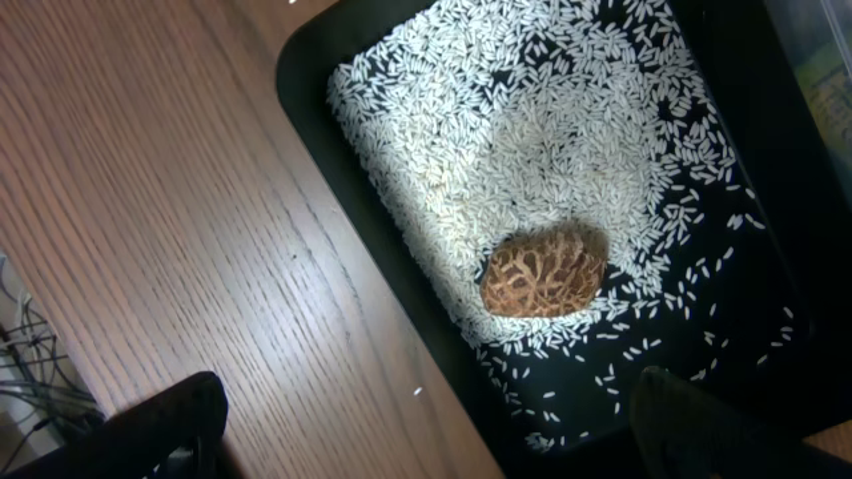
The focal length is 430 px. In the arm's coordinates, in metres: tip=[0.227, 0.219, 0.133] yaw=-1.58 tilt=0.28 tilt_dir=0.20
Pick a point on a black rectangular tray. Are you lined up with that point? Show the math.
Black rectangular tray: at (796, 394)
Going straight down, the gripper lands at: (442, 257)
Offset right in the picture ≈ 0.186 m
Offset up in the picture ≈ -0.066 m
Picture right, in the arm's axes = (cos(yaw), sin(yaw)) = (cos(-1.58), sin(-1.58)) = (-0.009, -1.000)
Picture up, in the arm's axes = (-sin(yaw), cos(yaw)) = (1.000, -0.009)
Move = offset right × picture right + offset up × picture up = 0.186 × (-0.009, -1.000) + (-0.066) × (1.000, -0.009) = (-0.068, -0.185) m
Goal = tip + move = (0.227, 0.219) + (-0.068, -0.185) = (0.159, 0.034) m
Length of the move = √((-0.068)² + (-0.185)²) = 0.197 m
Lined up (within 0.02 m)? 0.197 ≥ 0.02, so no
